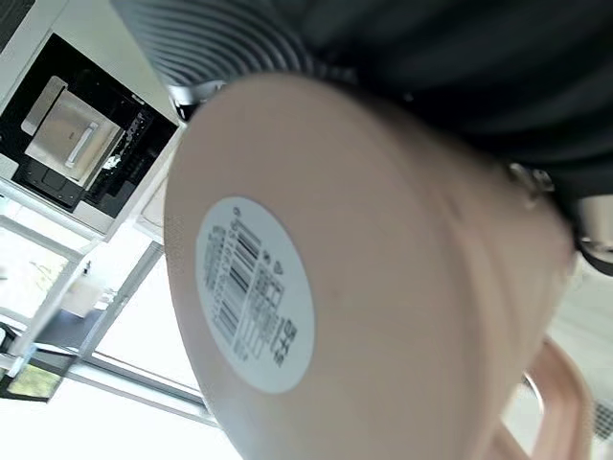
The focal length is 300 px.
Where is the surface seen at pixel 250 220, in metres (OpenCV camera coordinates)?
(-0.014, -0.006, 0.067)

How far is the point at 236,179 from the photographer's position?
2.67 inches

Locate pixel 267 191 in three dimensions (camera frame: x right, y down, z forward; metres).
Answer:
(-0.010, -0.012, 0.063)

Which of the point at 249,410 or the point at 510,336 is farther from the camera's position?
the point at 249,410

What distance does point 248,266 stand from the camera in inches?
2.78

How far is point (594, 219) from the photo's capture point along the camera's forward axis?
6.4 centimetres

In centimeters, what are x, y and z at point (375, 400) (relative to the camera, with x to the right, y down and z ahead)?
(1.1, 2.8, 5.5)

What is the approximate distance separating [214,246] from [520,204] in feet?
0.226

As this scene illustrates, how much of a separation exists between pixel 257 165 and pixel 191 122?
2.7cm

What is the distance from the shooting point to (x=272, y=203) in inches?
2.45

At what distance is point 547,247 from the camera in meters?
0.061

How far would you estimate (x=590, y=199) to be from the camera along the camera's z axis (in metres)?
0.061

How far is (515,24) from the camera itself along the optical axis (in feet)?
0.145

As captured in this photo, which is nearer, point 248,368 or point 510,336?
point 510,336

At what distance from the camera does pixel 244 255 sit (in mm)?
70

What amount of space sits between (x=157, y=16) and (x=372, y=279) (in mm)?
73

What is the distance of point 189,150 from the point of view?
7.7cm

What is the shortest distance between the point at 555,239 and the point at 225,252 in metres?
0.074

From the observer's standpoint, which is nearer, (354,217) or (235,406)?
(354,217)

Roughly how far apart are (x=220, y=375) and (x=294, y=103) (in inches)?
2.90

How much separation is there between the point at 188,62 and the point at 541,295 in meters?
0.094
